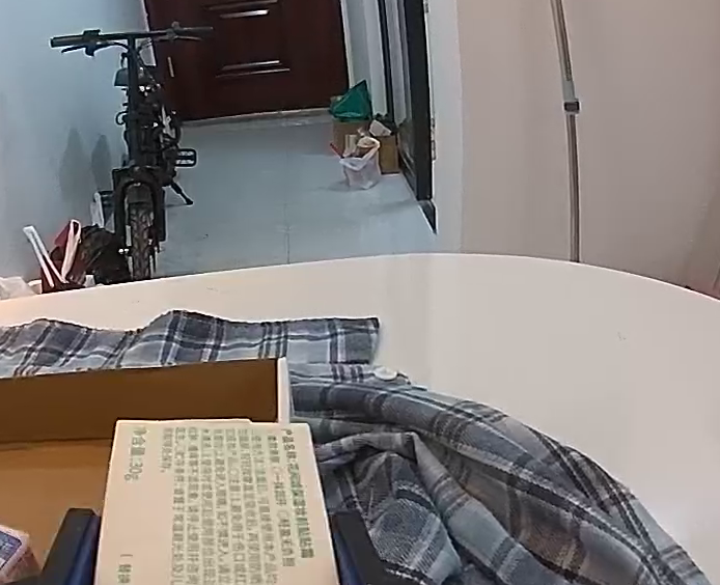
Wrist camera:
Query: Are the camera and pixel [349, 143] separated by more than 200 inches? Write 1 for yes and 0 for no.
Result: 0
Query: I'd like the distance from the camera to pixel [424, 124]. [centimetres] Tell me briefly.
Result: From the lens, pixel [424, 124] is about 255.0 centimetres away.
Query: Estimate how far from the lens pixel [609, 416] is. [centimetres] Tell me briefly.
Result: From the lens, pixel [609, 416] is about 32.5 centimetres away.
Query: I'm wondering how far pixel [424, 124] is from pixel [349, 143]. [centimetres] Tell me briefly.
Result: Straight-line distance, pixel [349, 143] to pixel [424, 124]: 55.5 centimetres.
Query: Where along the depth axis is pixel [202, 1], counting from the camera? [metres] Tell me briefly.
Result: The distance between the lens and pixel [202, 1] is 3.652 metres.
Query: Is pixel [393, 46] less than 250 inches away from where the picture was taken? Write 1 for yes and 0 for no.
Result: 1
